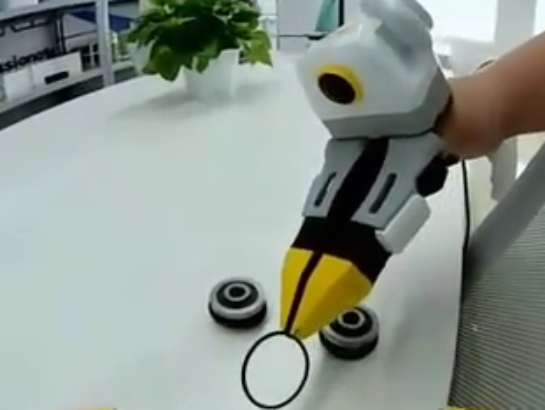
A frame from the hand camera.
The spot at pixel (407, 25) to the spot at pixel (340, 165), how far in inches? Just about 4 in.
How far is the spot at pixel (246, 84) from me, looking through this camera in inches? Maybe 41 in.
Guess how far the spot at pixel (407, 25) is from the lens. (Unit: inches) 7 in or so.
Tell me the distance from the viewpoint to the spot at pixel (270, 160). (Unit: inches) Somewhere near 21 in.
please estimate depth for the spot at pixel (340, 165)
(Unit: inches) Depth: 9 in.
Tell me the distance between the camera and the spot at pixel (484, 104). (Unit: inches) Roughly 8 in from the viewpoint.
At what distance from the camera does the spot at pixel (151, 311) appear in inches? It's 11 in away.
